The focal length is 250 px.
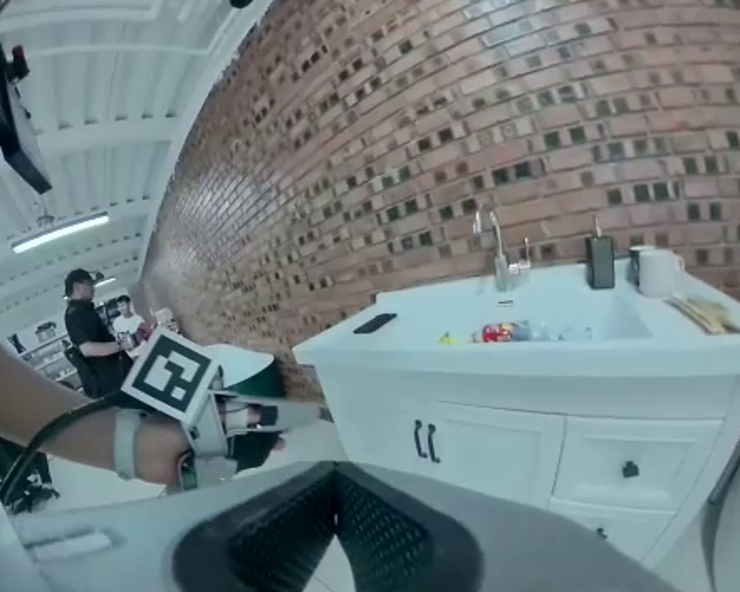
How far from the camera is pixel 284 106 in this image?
1.068 m

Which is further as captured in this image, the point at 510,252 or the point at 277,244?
the point at 277,244

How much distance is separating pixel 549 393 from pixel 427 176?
739 mm

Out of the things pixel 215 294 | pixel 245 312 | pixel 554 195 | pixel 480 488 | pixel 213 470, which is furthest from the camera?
pixel 215 294

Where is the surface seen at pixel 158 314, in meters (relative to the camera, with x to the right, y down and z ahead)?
(-3.033, 0.173, 2.976)

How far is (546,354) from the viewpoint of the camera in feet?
1.092

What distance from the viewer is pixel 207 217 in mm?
1783

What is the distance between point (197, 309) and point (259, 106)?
7.566ft

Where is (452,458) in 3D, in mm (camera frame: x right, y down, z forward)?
(203, 372, 519)

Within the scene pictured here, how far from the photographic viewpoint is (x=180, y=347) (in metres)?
0.177

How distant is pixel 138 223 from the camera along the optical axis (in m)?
3.239

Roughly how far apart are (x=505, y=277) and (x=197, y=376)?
782mm

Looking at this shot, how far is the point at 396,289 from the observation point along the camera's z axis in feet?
3.417

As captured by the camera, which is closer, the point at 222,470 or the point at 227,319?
the point at 222,470

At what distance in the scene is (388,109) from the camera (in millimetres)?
837

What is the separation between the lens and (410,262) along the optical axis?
38.40 inches

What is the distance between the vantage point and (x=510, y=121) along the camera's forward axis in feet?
2.148

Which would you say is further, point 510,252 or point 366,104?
point 366,104

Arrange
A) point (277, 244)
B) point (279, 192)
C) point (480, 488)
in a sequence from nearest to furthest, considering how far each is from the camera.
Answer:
point (480, 488)
point (279, 192)
point (277, 244)

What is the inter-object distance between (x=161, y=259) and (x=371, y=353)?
3.773m

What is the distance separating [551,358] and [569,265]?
1.665 ft

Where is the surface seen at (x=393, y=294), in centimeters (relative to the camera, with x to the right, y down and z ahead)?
(9.4, -0.7, 103.1)

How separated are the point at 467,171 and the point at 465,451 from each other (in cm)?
78.5
